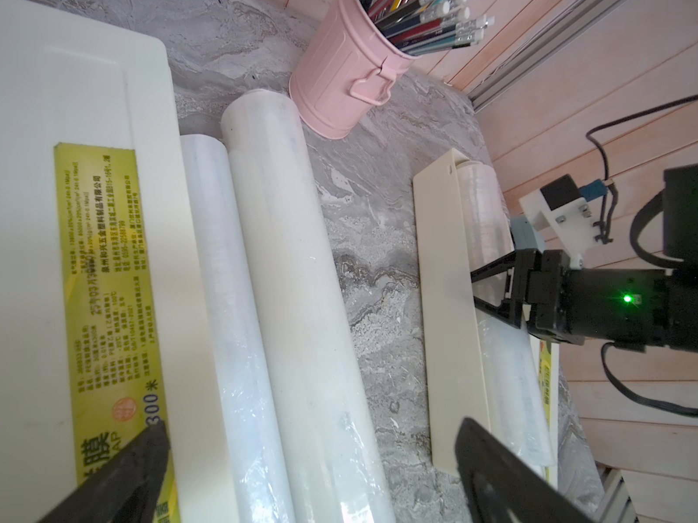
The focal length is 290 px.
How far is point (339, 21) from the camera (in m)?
0.257
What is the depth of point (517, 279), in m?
0.267
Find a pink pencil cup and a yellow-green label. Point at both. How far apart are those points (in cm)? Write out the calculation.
Pink pencil cup: at (351, 66), depth ≈ 27.0 cm
Yellow-green label: at (109, 305), depth ≈ 11.9 cm
Offset across the image ≈ 22.2 cm
Depth offset = 27.0 - 11.9 = 15.1 cm
Straight-line distance = √(offset across the image² + depth offset²) = √(22.2² + 15.1²) = 26.8 cm
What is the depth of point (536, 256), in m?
0.259
